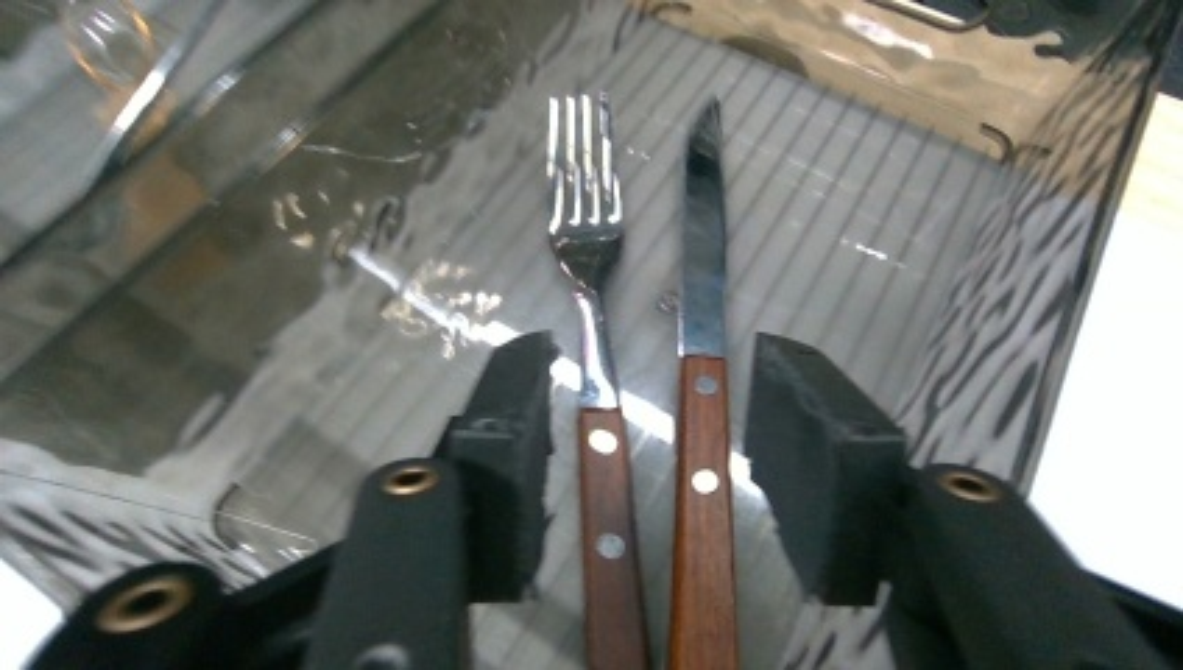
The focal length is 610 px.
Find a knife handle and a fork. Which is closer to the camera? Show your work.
Knife handle: pixel (704, 635), depth ≈ 12.7 cm
Fork: pixel (581, 174), depth ≈ 21.0 cm
Comparison: 12.7 < 21.0
Closer: knife handle
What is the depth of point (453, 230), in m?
0.20
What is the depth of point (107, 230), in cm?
12.2
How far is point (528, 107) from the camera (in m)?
0.22
